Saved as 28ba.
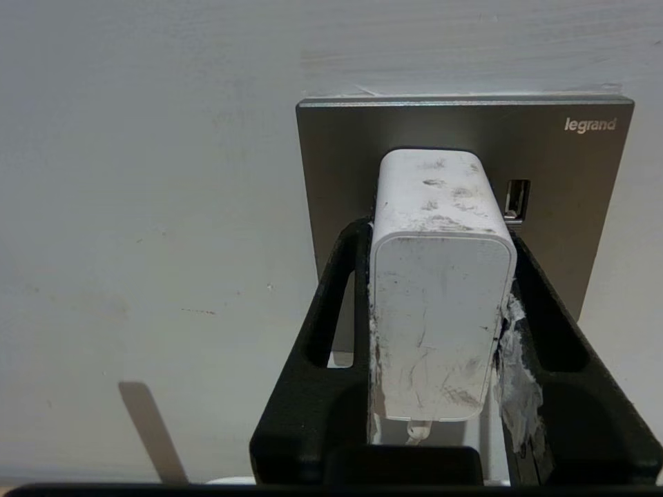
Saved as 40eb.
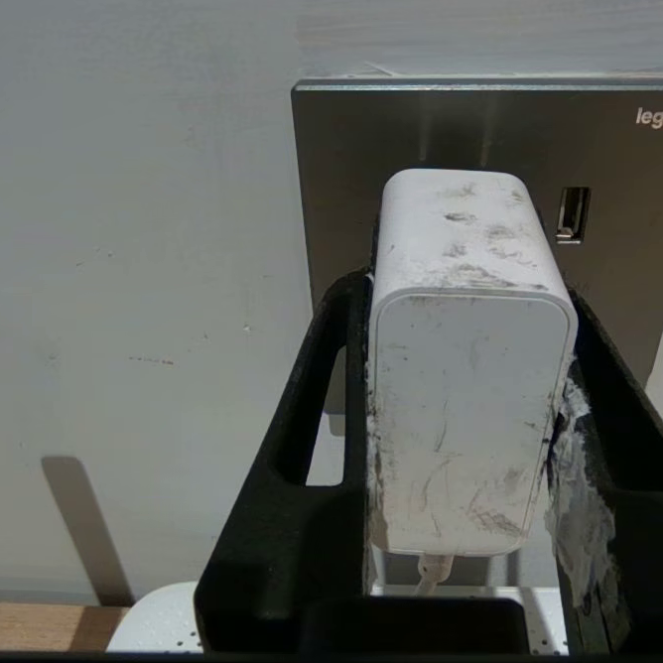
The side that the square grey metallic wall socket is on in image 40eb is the right.
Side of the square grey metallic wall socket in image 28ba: right.
